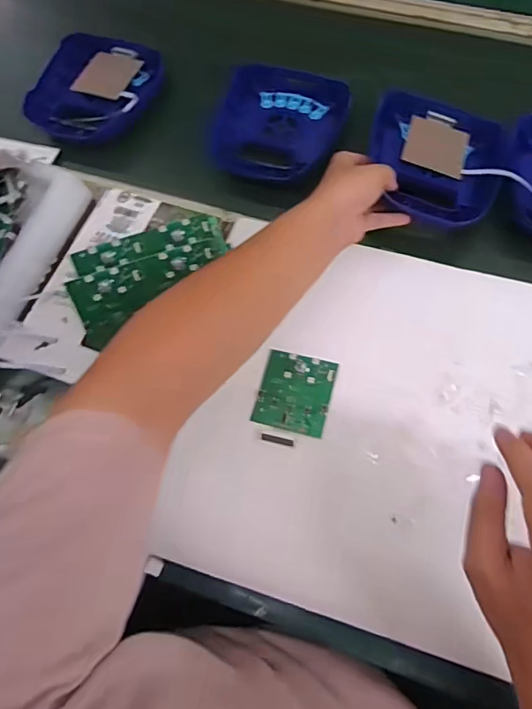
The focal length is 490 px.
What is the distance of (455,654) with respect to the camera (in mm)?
420

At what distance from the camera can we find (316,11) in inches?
27.88

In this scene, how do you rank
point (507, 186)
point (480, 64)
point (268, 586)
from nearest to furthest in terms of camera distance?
point (268, 586)
point (507, 186)
point (480, 64)

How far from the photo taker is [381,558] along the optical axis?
1.503 feet

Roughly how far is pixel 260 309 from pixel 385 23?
0.597 meters

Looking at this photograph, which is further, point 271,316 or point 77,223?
point 77,223

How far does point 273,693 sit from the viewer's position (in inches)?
15.18

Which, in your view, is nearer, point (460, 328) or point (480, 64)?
point (460, 328)

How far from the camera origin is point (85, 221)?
2.038 feet

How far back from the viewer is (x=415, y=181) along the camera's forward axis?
550 mm

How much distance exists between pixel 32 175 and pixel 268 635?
0.559 meters

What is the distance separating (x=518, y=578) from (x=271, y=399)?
27.5cm

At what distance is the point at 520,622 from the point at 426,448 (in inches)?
7.37

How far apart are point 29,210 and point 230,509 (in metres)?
0.408

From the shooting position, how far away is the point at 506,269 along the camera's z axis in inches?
21.89

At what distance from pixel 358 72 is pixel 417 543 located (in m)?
0.701

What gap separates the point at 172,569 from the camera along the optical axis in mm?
484

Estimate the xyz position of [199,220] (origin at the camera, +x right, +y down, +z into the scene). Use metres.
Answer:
(-0.070, -0.148, 0.525)

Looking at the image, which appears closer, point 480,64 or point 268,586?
point 268,586

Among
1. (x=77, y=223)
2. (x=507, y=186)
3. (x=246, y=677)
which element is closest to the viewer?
(x=246, y=677)

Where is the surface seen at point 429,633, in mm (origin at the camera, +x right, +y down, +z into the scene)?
(138, 227, 430)

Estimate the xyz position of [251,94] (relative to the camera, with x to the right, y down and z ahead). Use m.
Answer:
(-0.019, -0.357, 0.635)

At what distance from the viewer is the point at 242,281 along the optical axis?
38.9 cm
